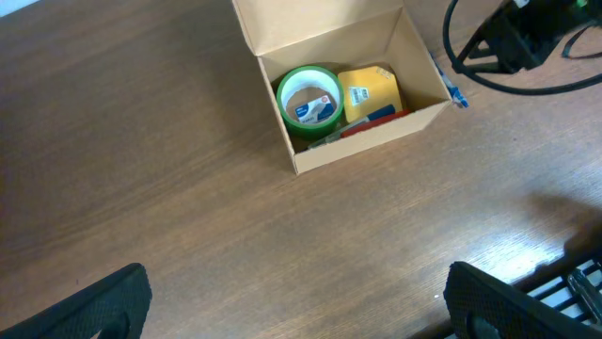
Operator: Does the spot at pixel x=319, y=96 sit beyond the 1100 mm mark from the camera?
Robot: No
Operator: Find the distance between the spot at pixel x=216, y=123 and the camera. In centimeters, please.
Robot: In camera coordinates, the spot at pixel x=216, y=123 has a depth of 45.6 cm.
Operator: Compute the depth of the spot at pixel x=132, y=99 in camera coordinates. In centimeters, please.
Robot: In this image, the depth of the spot at pixel x=132, y=99 is roughly 47.2 cm.
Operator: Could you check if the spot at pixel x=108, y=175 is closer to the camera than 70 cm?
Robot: Yes
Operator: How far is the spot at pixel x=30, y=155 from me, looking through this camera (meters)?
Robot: From the lens, the spot at pixel x=30, y=155 is about 0.462 m away.
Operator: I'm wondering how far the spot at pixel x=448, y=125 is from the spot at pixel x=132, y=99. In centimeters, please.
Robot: Straight-line distance, the spot at pixel x=132, y=99 to the spot at pixel x=448, y=125: 47.8 cm.
